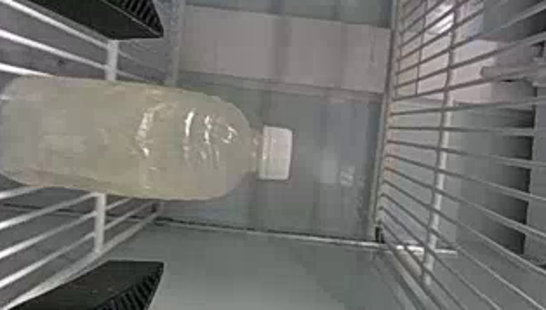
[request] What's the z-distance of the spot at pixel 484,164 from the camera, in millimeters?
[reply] 485
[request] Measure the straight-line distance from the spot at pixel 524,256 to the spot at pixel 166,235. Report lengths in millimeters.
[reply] 443
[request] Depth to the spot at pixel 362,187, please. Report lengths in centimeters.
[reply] 50.1
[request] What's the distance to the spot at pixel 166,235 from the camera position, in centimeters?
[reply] 43.2
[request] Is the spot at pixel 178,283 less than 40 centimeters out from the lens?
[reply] Yep
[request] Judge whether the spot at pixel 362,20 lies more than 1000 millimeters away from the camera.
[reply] Nope
